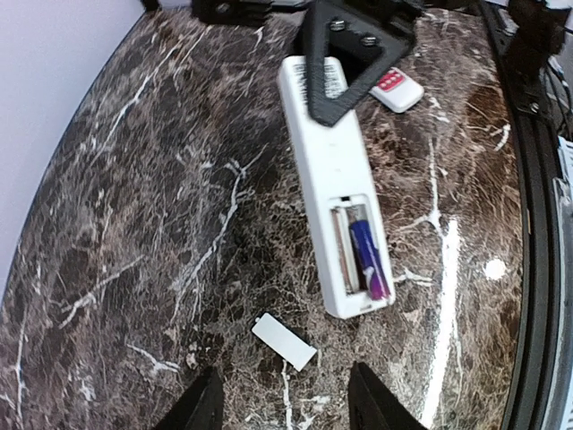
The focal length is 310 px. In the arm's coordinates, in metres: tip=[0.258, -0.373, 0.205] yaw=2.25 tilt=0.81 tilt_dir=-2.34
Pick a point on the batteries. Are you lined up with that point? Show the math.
Batteries: pixel (367, 260)
Where the gripper would land, going straight down: (313, 350)
Gap right in the picture ≈ 0.036 m
Gap up in the picture ≈ 0.049 m
Picture right, in the arm's axes = (cos(yaw), sin(yaw)) = (cos(2.25), sin(2.25)) = (-0.628, 0.778)
Picture up, in the arm's axes = (-sin(yaw), cos(yaw)) = (-0.778, -0.628)
Move = gap right × picture right + gap up × picture up = 0.036 × (-0.628, 0.778) + 0.049 × (-0.778, -0.628) = (-0.061, -0.003) m
Target = tip + move = (0.258, -0.373) + (-0.061, -0.003) = (0.197, -0.376) m
Length of the move = √((-0.061)² + (-0.003)²) = 0.061 m
Lined up (within 0.02 m)? 0.061 ≥ 0.02, so no
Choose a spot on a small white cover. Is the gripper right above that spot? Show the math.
Small white cover: pixel (284, 340)
Where the gripper would land, going straight down: (313, 350)
Gap right in the picture ≈ -0.027 m
Gap up in the picture ≈ 0.009 m
Picture right, in the arm's axes = (cos(yaw), sin(yaw)) = (cos(2.25), sin(2.25)) = (-0.628, 0.778)
Picture up, in the arm's axes = (-sin(yaw), cos(yaw)) = (-0.778, -0.628)
Move = gap right × picture right + gap up × picture up = -0.027 × (-0.628, 0.778) + 0.009 × (-0.778, -0.628) = (0.010, -0.027) m
Target = tip + move = (0.258, -0.373) + (0.010, -0.027) = (0.268, -0.400) m
Length of the move = √(0.010² + (-0.027)²) = 0.029 m
Lined up (within 0.02 m)? 0.029 ≥ 0.02, so no
